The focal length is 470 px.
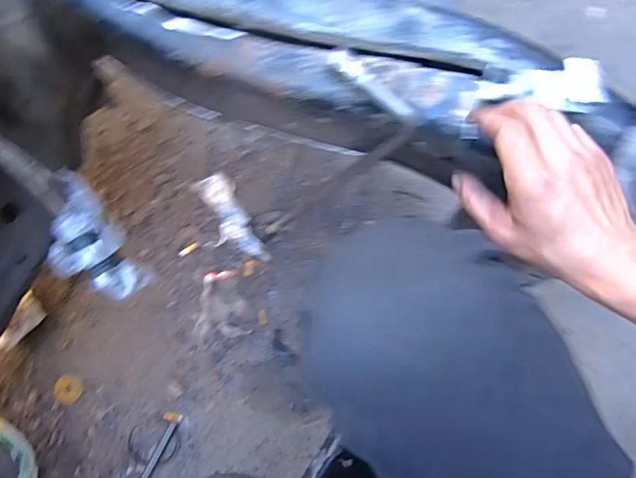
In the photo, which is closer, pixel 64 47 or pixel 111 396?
pixel 64 47

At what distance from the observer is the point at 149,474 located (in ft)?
3.060

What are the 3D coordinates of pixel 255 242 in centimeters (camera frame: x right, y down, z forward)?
(-13.9, 1.1, 97.5)

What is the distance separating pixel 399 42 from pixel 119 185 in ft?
2.292

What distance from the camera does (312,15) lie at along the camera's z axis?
45.4 centimetres

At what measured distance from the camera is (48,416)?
89.8cm

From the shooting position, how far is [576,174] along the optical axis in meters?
0.365

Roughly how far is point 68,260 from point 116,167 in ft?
1.578

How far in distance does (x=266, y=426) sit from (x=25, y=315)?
565mm

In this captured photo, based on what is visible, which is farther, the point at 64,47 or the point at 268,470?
the point at 268,470

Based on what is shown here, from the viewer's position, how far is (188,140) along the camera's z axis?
37.21 inches

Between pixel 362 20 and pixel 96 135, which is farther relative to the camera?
pixel 96 135

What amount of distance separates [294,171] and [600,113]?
635 millimetres

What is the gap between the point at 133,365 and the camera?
94.3cm

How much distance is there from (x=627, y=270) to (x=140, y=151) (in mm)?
872

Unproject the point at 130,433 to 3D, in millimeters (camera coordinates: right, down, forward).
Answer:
(-412, 425, 931)

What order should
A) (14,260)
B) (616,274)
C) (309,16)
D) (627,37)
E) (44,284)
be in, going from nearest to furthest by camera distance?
(616,274), (309,16), (14,260), (44,284), (627,37)

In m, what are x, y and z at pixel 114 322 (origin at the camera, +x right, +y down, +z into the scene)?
(-0.439, 0.180, 0.932)

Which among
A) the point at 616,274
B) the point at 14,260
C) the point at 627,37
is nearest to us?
the point at 616,274

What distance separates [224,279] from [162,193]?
0.232 m

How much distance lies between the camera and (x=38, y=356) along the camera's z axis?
0.911 m

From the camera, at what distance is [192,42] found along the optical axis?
422 millimetres

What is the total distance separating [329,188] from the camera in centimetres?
104.1
